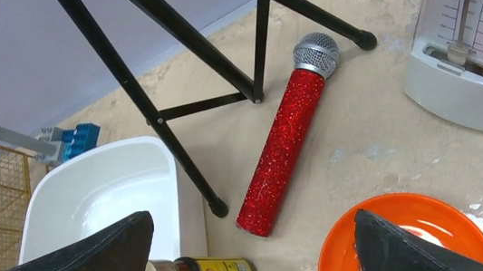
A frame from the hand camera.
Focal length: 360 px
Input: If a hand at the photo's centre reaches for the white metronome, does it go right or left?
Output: Right.
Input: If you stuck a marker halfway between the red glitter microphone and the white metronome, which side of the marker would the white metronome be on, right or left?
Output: Right.
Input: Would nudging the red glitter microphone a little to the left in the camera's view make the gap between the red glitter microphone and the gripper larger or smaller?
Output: Smaller.
